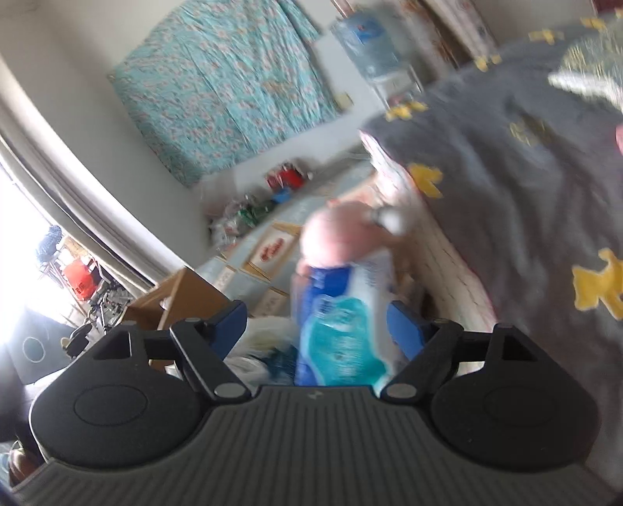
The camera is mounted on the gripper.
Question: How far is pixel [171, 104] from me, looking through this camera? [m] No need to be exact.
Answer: About 1.60 m.

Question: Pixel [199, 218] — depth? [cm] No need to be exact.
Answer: Looks like 197 cm.

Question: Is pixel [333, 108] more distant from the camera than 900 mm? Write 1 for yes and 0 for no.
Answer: 1

